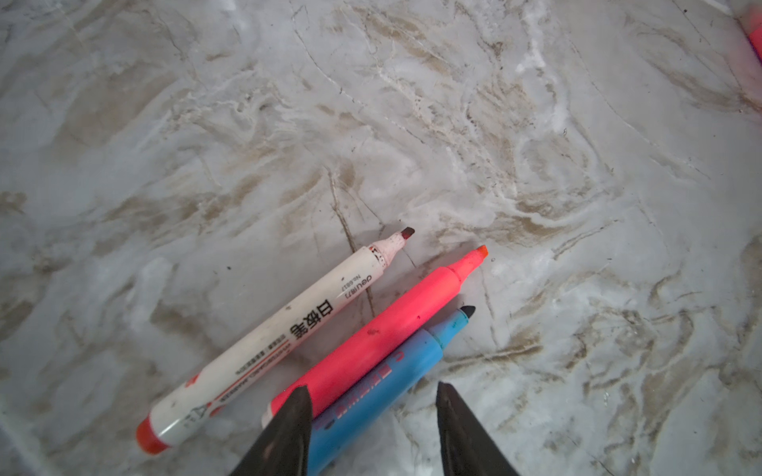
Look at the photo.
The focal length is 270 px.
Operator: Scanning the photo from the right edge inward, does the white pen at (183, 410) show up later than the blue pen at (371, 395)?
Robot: yes
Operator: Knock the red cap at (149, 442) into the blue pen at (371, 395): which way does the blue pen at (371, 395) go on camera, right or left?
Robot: right
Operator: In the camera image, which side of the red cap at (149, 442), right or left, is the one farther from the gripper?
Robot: left
